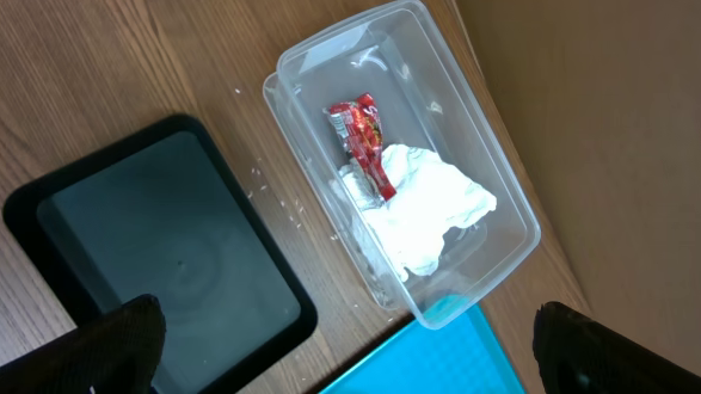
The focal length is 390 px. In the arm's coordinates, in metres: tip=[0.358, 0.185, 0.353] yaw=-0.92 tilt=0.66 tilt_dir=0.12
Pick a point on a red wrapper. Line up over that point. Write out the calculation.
Red wrapper: pixel (354, 115)
Going straight down, the gripper lands at: (230, 240)
Gap right in the picture ≈ 0.134 m
Gap up in the picture ≈ 0.149 m
Picture right, in the arm's axes = (cos(yaw), sin(yaw)) = (cos(-0.92), sin(-0.92)) = (0.606, -0.796)
Picture up, in the arm's axes = (-sin(yaw), cos(yaw)) = (0.796, 0.606)
Move = gap right × picture right + gap up × picture up = 0.134 × (0.606, -0.796) + 0.149 × (0.796, 0.606) = (0.200, -0.016) m
New position = tip + move = (0.358, 0.185) + (0.200, -0.016) = (0.558, 0.169) m
Length of the move = √(0.200² + (-0.016)²) = 0.201 m
Lined up before the move (within 0.02 m)? 0.201 ≥ 0.02, so no
